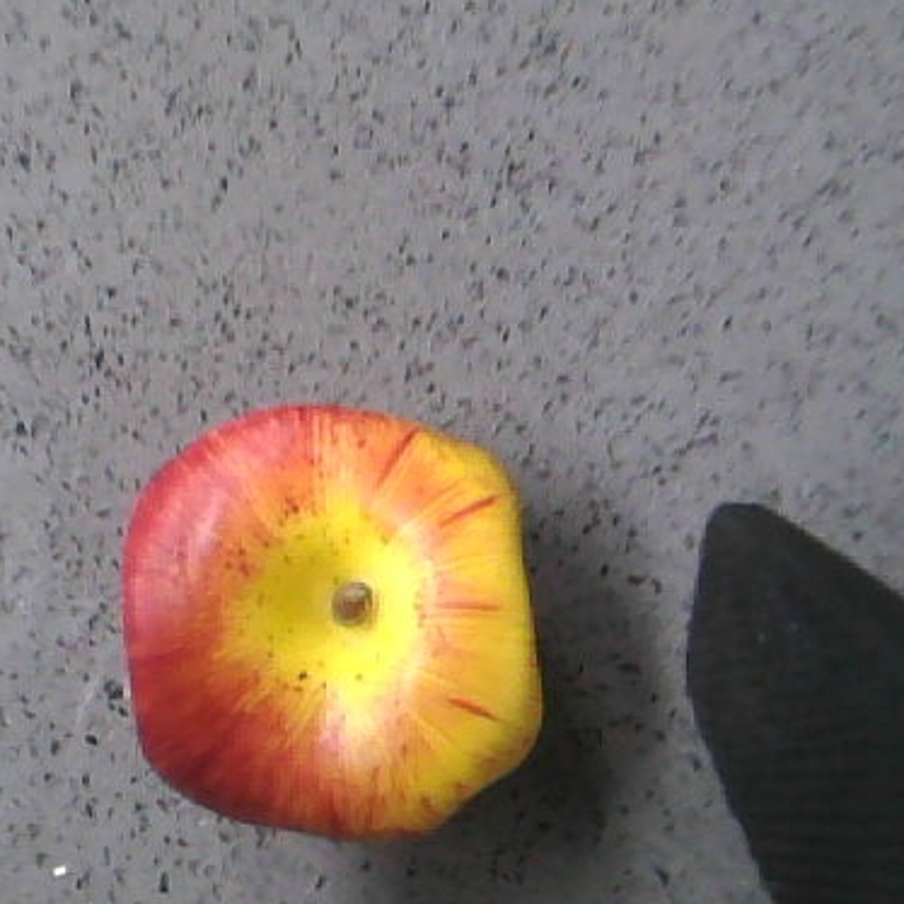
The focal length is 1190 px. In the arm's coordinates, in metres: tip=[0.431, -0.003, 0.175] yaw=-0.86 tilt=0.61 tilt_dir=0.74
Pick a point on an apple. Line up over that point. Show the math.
Apple: at (332, 661)
Spot straight below the gripper: (284, 584)
Offset right in the image ≈ 0.006 m
Offset up in the image ≈ -0.011 m
Image right, in the arm's axes = (cos(yaw), sin(yaw)) = (cos(-0.86), sin(-0.86)) = (0.652, -0.758)
Image up, in the arm's axes = (-sin(yaw), cos(yaw)) = (0.758, 0.652)
Move = offset right × image right + offset up × image up = 0.006 × (0.652, -0.758) + (-0.011) × (0.758, 0.652) = (-0.004, -0.012) m
Goal = tip + move = (0.431, -0.003) + (-0.004, -0.012) = (0.427, -0.015) m
Distance to move = √((-0.004)² + (-0.012)²) = 0.013 m
Already lined up (within 0.02 m)? 0.013 < 0.02, so yes
